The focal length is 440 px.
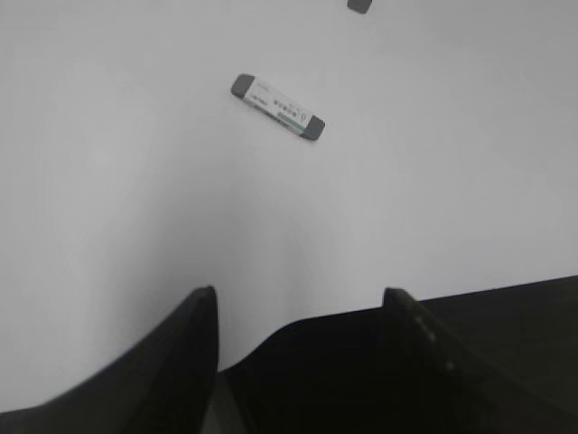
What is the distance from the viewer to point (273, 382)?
28.5cm

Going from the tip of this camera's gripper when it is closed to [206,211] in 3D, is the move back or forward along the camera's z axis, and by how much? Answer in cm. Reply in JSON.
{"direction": "forward", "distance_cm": 15.9}

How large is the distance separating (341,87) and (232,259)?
140 millimetres

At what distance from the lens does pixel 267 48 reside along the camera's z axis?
297 millimetres

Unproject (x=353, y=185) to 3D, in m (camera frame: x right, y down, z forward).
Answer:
(0.044, -0.011, 0.307)

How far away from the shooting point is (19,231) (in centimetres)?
24.9

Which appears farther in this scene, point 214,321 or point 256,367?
point 256,367

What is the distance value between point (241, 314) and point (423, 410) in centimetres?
20.4

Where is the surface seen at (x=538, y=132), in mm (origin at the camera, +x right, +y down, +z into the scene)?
(197, -54, 354)

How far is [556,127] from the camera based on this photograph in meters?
0.359

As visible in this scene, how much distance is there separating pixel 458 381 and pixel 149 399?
5.1 cm

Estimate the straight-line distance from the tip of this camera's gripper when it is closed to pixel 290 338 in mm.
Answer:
178

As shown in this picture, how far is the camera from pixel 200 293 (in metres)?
0.113

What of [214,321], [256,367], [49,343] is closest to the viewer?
[214,321]

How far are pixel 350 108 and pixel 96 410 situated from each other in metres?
0.272

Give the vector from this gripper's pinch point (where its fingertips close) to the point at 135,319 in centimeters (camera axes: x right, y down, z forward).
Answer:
(-9.3, 3.4, 14.4)

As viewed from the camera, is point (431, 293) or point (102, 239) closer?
point (102, 239)

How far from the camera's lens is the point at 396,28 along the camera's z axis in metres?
0.325

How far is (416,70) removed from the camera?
327 millimetres

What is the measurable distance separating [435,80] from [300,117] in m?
0.114

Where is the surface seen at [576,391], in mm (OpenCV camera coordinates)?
(229, 152, 357)

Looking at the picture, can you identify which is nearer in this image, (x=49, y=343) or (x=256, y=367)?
(x=49, y=343)

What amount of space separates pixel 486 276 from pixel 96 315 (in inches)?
10.60

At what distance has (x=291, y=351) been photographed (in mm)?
289

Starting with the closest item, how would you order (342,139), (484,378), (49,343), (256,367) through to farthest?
(484,378) → (49,343) → (256,367) → (342,139)

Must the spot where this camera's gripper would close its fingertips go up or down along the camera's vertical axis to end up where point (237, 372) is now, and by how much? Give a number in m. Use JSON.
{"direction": "down", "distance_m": 0.071}

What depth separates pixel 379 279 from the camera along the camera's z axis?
309mm
